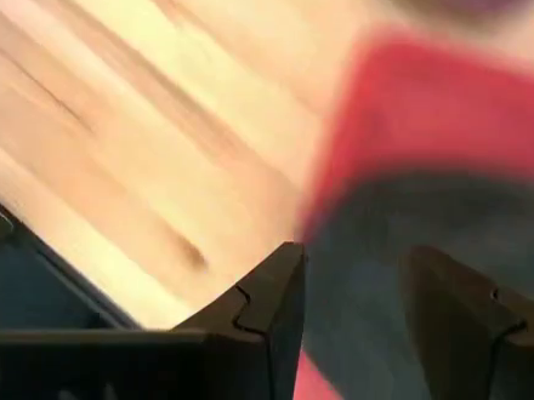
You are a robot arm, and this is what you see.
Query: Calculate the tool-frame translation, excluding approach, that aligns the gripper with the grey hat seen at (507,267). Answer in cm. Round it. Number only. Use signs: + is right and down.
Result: [+12, +9]
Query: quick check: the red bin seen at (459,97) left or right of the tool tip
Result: right
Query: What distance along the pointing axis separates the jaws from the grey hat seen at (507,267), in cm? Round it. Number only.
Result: 13
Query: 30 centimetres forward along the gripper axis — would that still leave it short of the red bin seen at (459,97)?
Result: No.
